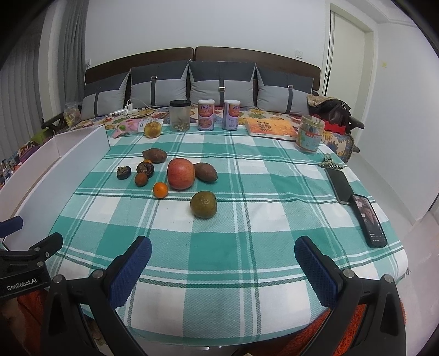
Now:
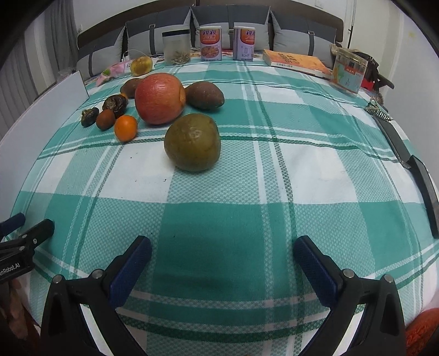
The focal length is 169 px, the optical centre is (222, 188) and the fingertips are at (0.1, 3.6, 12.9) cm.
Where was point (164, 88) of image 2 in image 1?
[186, 171]
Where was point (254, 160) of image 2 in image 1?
[233, 212]
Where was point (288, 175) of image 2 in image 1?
[249, 219]
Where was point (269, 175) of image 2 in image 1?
[239, 220]
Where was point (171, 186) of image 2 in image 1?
[193, 225]
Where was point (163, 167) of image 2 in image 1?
[187, 215]
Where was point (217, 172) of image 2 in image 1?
[215, 218]
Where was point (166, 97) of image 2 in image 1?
[187, 176]
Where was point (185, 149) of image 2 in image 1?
[202, 208]
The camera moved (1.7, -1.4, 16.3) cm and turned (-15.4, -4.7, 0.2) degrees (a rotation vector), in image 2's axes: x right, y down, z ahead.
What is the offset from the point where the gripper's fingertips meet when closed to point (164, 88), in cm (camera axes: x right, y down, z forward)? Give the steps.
Match in image 1: (186, 171)
Lens distortion: too large to triangulate
Depth ≈ 15.3 cm
Right of the camera ≈ -6.2 cm
Down from the camera ≈ -10.8 cm
Offset = (right, down, depth) - fingertips = (-6.2, -10.8, 15.3) - (0.1, 3.6, 12.9) = (-6.3, -14.4, 2.4) cm
Would closing now pinch that exact spot? no
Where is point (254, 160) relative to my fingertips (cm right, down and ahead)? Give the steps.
Match in image 1: (233, 212)
Lens distortion: small
Corrected for the turn = (233, 212) rotated by (15.4, 4.7, -0.2) degrees = (247, 166)
Disparity in x = 247 - 254 = -7 px, too small to triangulate
Depth ≈ 15.5 cm
Right of the camera = (x - centre x) * depth / focal length = (254 - 222) * 15.5 / 169 = 2.9 cm
Down from the camera = (y - centre y) * depth / focal length = (160 - 188) * 15.5 / 169 = -2.6 cm
Offset = (right, down, depth) - fingertips = (2.9, -2.6, 15.5) - (0.1, 3.6, 12.9) = (2.8, -6.2, 2.6) cm
Would closing now pinch that exact spot? no
